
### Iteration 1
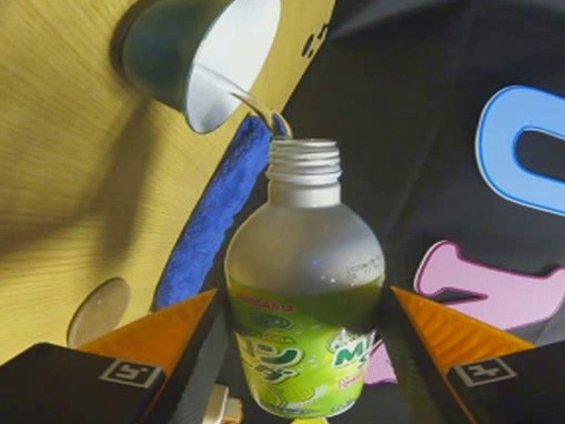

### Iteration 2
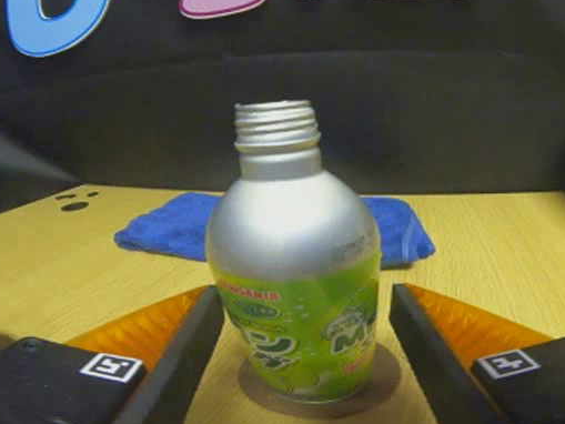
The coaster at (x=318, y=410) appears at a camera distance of 15.7 cm.
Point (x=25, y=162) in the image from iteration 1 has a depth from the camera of 9.5 cm.
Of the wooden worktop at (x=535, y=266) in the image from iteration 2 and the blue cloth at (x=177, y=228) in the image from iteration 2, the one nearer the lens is the wooden worktop.
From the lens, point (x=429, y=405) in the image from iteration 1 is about 7.1 cm away.
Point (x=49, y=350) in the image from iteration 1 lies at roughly 7.5 cm from the camera.
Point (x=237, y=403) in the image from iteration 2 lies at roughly 16.9 cm from the camera.
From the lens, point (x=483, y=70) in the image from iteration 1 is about 45.2 cm away.
